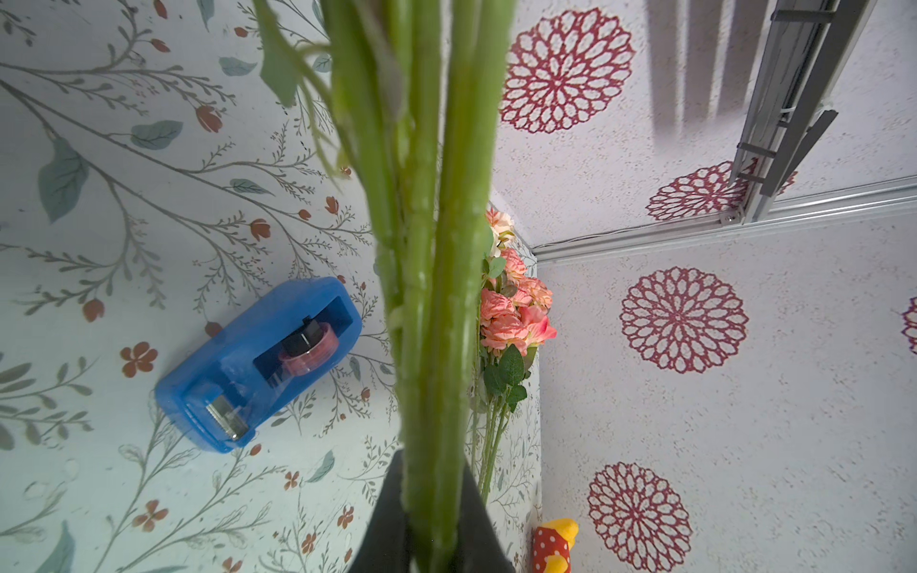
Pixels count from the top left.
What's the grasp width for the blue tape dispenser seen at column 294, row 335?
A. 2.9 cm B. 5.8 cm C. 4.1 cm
B
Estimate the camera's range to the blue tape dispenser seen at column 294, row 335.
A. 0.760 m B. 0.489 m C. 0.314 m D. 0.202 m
D
